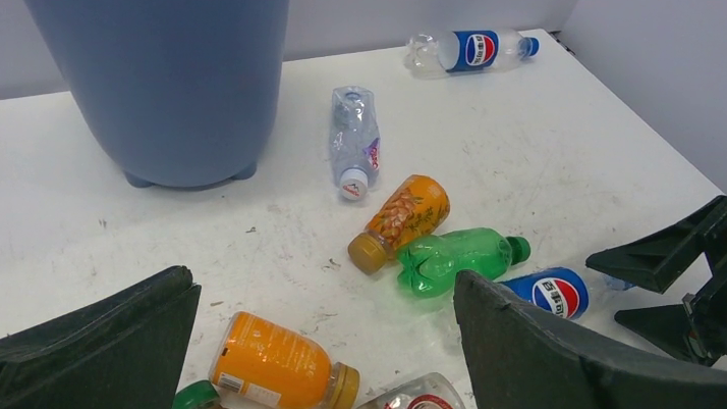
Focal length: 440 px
If the robot shifts sideways to the camera's left, does it go toward or away from the blue bin at pixel (164, 43)?
A) away from
B) toward
B
Camera's view: is leftward or rightward the way to push the green bottle at pixel (476, 249) so it ends up touching the green cap at pixel (198, 397)?
A) rightward
B) leftward
B
Which direction should a lid resting on the green bottle at pixel (476, 249) be shifted in the image to cover the green cap at pixel (198, 397) instead, right or left?
A) right
B) left
B
